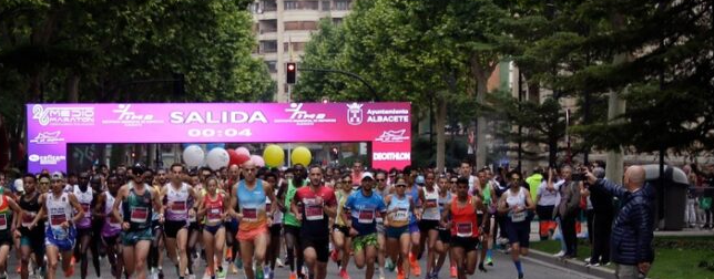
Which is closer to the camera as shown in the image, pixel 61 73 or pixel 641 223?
pixel 641 223

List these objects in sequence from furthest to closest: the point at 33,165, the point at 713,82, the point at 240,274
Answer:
1. the point at 33,165
2. the point at 713,82
3. the point at 240,274

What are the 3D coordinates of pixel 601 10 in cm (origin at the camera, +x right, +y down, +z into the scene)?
(531, -281, 3226)

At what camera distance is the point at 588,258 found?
2889 centimetres

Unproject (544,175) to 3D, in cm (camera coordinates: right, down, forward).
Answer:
(470, 90, 3697)

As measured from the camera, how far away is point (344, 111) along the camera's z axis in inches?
1829

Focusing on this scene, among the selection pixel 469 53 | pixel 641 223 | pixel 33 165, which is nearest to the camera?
pixel 641 223

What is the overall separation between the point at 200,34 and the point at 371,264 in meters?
35.4

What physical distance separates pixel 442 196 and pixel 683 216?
1518 centimetres

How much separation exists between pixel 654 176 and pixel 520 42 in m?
9.30

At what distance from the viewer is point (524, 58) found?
40.3 metres

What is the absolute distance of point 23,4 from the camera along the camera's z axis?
37.7 metres

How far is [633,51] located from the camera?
33046 millimetres

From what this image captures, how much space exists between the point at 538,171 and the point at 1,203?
24.6m

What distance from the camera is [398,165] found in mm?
46211

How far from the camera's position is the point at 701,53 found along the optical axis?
105 feet

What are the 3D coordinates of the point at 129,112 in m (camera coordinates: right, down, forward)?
(-7.17, -0.86, 45.67)

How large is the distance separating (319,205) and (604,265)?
29.2ft

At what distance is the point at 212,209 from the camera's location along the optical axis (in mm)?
22132

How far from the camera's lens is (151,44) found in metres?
57.9

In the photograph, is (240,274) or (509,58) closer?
(240,274)

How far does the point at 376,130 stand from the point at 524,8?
6.12 metres

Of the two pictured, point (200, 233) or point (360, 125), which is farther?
point (360, 125)
